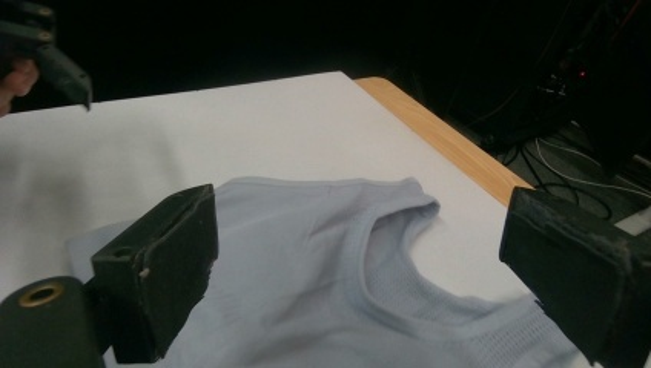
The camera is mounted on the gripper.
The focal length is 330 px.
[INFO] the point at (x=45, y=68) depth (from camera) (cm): 21
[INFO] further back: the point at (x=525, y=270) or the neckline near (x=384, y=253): neckline near (x=384, y=253)
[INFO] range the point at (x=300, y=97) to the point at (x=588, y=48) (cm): 180
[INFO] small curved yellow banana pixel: not visible
